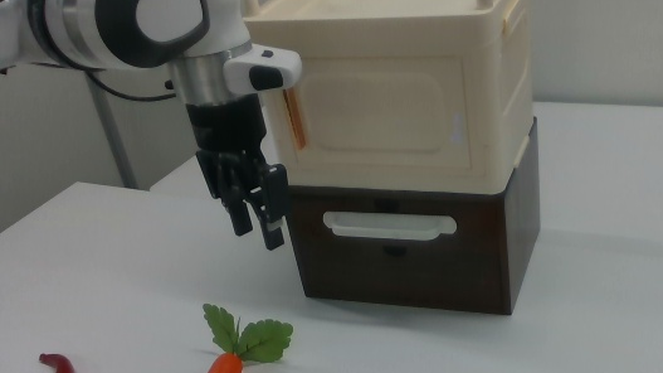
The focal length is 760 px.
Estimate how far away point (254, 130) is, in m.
0.805
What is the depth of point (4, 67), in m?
0.690
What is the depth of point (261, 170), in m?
0.807
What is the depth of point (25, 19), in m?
0.693
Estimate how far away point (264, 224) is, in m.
0.847
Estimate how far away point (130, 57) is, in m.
0.668
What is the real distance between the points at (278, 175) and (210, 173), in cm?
12.2
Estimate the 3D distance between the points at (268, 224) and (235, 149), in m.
0.093
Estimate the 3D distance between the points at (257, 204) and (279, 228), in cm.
4.0
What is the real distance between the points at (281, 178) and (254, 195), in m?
0.044
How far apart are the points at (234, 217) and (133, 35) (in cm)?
28.0
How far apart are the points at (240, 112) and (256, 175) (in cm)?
7.4
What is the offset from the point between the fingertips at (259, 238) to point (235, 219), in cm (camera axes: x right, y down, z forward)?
-2.9, -2.2, 0.5
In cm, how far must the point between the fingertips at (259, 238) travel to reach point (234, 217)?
3.9
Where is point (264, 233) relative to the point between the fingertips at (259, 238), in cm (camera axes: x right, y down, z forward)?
1.3, -0.4, -4.0
